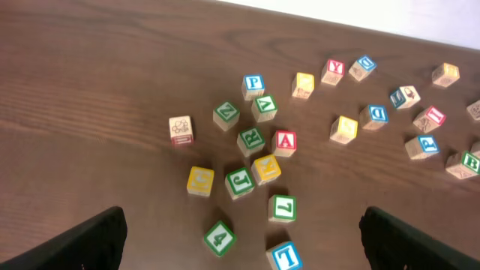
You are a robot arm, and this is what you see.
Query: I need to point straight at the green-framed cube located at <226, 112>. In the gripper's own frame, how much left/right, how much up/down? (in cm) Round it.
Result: Left 2 cm, down 6 cm
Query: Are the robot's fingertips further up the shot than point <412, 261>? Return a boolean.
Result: True
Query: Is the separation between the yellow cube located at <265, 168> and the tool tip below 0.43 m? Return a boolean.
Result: True
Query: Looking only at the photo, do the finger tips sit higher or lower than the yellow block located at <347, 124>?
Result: Lower
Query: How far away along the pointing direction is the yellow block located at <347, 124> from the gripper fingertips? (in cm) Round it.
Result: Roughly 28 cm
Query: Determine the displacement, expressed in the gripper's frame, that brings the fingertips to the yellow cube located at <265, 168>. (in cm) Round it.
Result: Right 3 cm, down 12 cm, forward 21 cm
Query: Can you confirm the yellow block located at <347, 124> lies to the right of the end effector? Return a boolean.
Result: True
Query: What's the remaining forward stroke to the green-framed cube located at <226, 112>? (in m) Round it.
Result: Roughly 0.27 m
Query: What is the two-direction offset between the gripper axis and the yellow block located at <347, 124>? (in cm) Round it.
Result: Right 17 cm, down 8 cm
